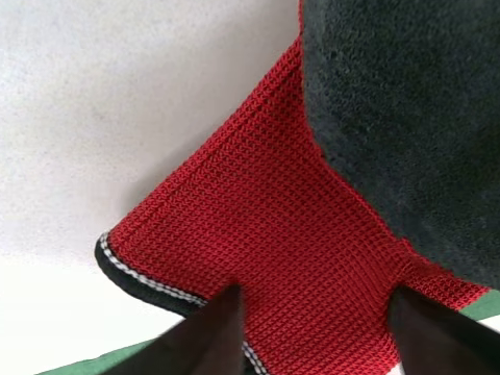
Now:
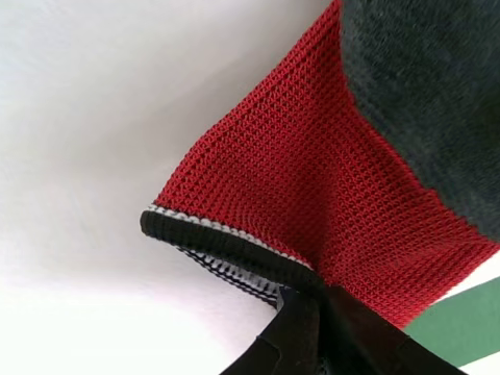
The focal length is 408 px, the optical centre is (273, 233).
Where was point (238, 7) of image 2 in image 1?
[220, 11]
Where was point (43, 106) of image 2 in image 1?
[17, 103]
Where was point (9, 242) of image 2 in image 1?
out of view
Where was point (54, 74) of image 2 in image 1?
[28, 71]
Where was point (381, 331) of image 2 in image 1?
on the gripper
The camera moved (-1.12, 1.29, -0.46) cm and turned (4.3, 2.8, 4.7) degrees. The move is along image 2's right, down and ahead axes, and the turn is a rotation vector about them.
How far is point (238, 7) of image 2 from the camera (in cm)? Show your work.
Same point in image 1: (220, 11)
Lens distortion: small
Corrected for the turn = (220, 11) rotated by (-4.3, -2.8, -4.7) degrees = (186, 53)
Shift in x = 186 − 238 = -52 px
Pixels from centre = 186 − 273 = -87 px
Depth = (focal length × move right − pixels from centre × move ahead) / shift = (408 × (-1.12) − (-87) × (-0.46)) / (-52) = (-456.96 − 40.02) / (-52) = -496.98 / (-52) = 9.6 cm
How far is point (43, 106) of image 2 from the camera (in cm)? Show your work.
Same point in image 1: (17, 103)
Lens distortion: small
Corrected for the turn = (17, 103) rotated by (-4.3, -2.8, -4.7) degrees = (-15, 155)
Shift in x = -15 − 43 = -58 px
Pixels from centre = -15 − 273 = -288 px
Depth = (focal length × move right − pixels from centre × move ahead) / shift = (408 × (-1.12) − (-288) × (-0.46)) / (-58) = (-456.96 − 132.48) / (-58) = -589.44 / (-58) = 10.2 cm
